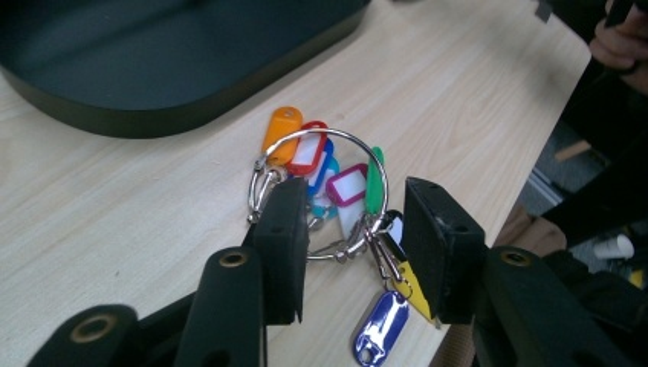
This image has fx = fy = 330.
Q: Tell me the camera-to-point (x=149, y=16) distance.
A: Depth: 23.0 cm.
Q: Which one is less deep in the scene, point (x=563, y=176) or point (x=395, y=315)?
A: Should be point (x=395, y=315).
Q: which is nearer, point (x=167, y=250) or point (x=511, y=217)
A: The closer one is point (x=167, y=250).
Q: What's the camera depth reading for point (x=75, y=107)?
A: Close to 16.7 cm.
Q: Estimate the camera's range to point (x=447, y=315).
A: Maybe 7.9 cm.
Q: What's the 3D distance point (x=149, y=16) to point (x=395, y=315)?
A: Roughly 25.8 cm.
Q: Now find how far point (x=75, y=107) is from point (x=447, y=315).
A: Approximately 19.2 cm.
